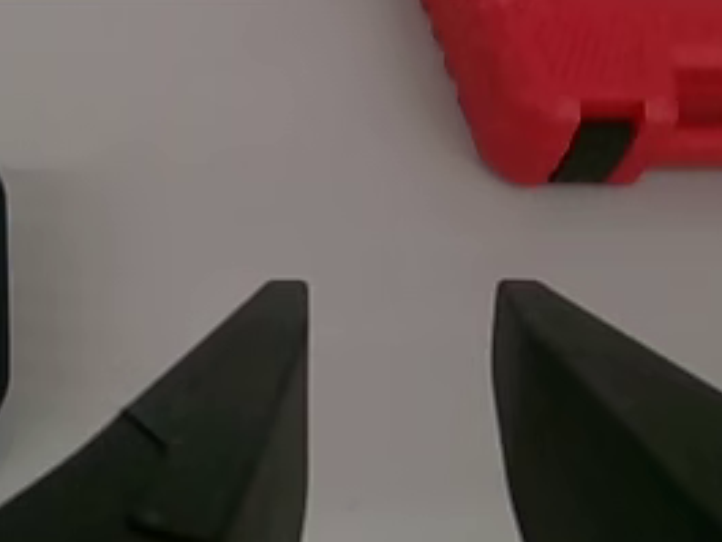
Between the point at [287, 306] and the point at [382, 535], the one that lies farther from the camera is the point at [382, 535].
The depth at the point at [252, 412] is 7.5 cm.
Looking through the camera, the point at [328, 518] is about 44.4 cm away.
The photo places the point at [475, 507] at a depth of 46.3 cm.
